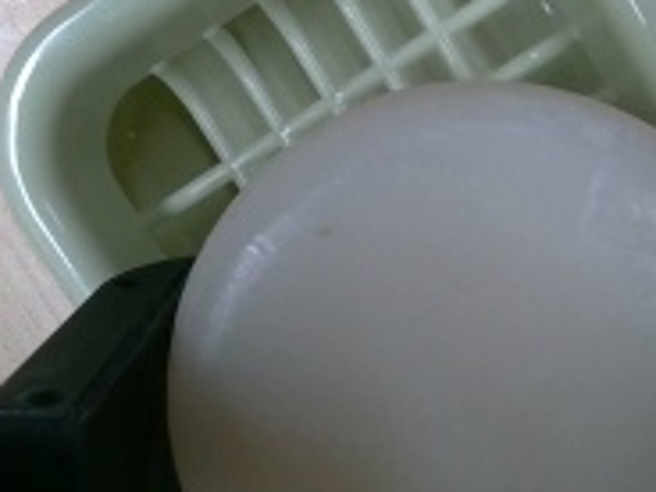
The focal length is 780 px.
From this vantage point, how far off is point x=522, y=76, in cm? 11.4 cm
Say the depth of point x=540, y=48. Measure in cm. 11.2 cm
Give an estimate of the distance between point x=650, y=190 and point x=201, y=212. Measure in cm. 7.1 cm
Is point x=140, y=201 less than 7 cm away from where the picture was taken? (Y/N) N
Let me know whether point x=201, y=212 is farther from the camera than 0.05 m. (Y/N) Y
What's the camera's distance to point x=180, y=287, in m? 0.093 m
